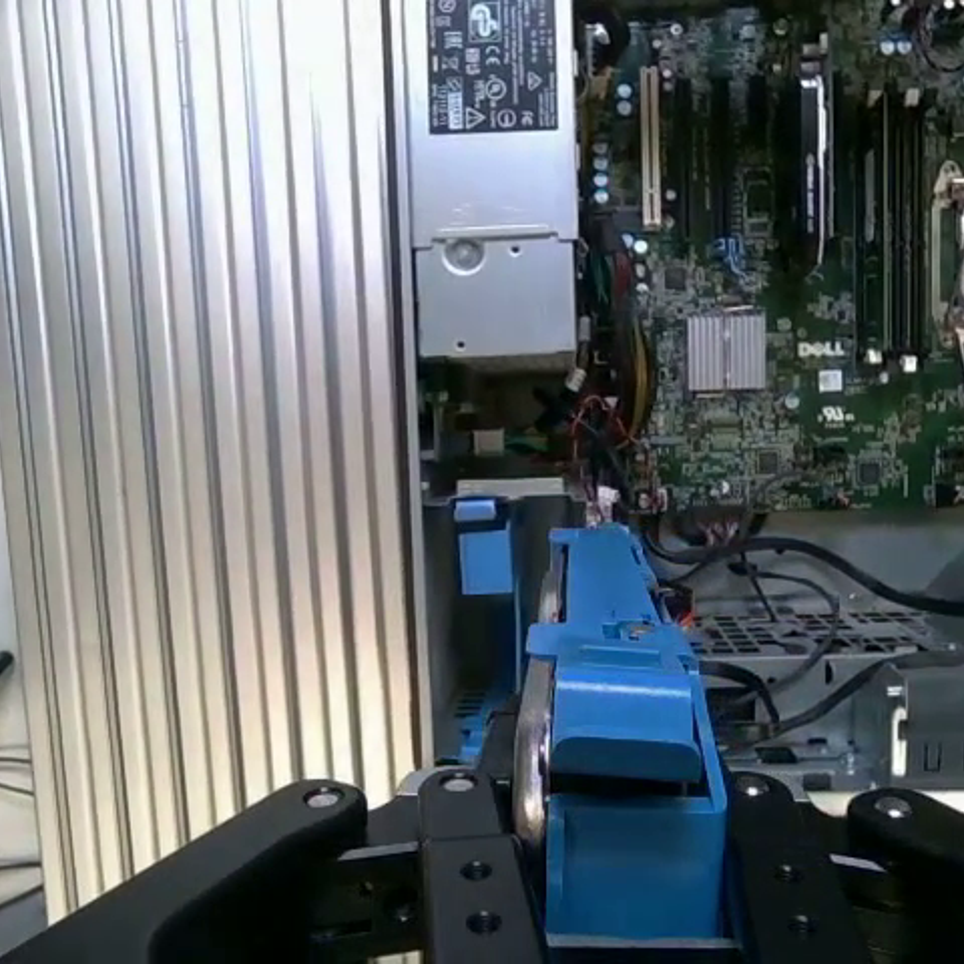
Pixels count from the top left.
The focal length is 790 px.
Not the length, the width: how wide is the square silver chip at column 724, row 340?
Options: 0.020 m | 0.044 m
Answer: 0.044 m
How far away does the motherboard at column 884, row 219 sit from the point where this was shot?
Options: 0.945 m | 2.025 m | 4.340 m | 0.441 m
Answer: 0.441 m
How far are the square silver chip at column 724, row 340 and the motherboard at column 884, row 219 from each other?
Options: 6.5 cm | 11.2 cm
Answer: 11.2 cm
